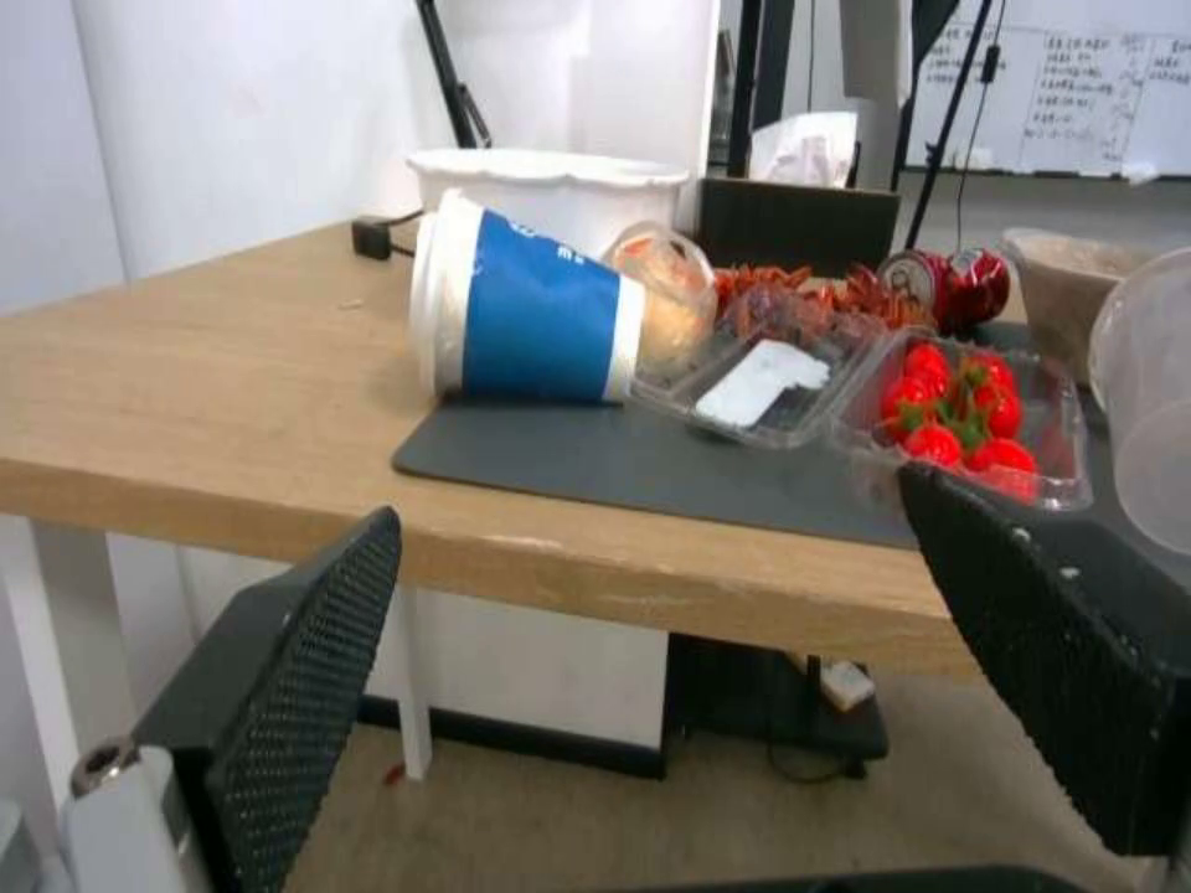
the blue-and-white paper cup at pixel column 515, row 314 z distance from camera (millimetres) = 306
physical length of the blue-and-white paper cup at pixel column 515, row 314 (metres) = 0.118
